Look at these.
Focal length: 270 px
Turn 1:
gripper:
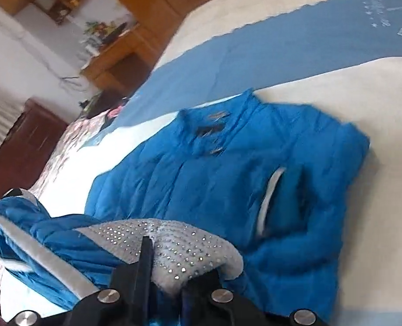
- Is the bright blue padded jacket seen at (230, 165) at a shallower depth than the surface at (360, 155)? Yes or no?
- no
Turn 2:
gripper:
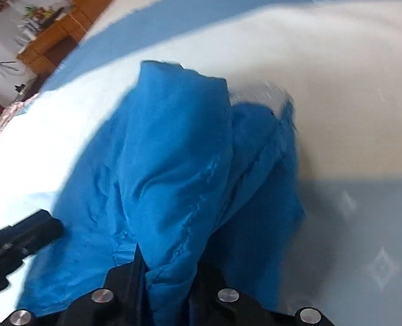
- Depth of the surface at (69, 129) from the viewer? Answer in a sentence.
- Along the camera's viewing axis, the surface at (69, 129) is 514 mm out.
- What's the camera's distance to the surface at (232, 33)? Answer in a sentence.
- The distance from the camera to the surface at (232, 33) comes out to 437 mm.
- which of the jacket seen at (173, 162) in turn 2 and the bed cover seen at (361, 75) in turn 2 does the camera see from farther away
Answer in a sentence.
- As for the jacket seen at (173, 162) in turn 2 and the bed cover seen at (361, 75) in turn 2, the farther away is the bed cover.
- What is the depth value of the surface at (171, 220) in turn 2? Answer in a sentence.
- Seen from the camera, the surface at (171, 220) in turn 2 lies at a depth of 91 mm.
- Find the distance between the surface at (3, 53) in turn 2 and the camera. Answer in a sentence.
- The camera sees the surface at (3, 53) in turn 2 at a depth of 2425 mm.
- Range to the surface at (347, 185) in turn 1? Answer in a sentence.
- From where the picture was taken, the surface at (347, 185) in turn 1 is about 254 mm away.
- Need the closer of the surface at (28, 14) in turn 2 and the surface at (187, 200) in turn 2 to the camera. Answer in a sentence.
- In the depth comparison of the surface at (28, 14) in turn 2 and the surface at (187, 200) in turn 2, the closer one is the surface at (187, 200) in turn 2.
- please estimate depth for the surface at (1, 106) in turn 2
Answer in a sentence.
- Looking through the camera, the surface at (1, 106) in turn 2 is about 2395 mm away.
